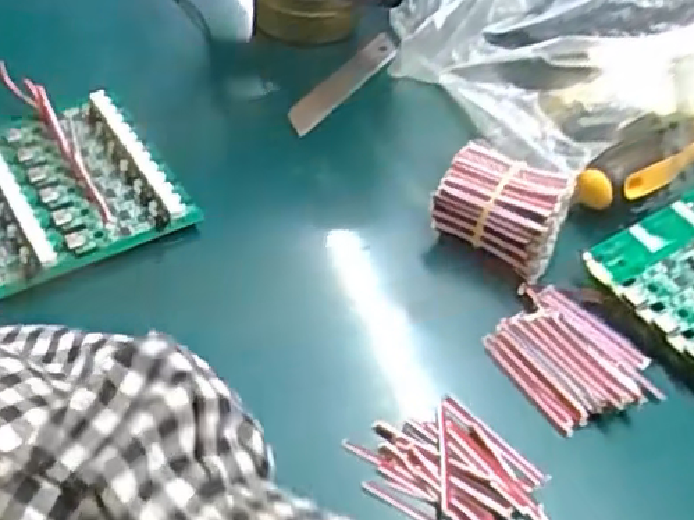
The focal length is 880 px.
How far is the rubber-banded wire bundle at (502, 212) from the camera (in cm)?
38.9
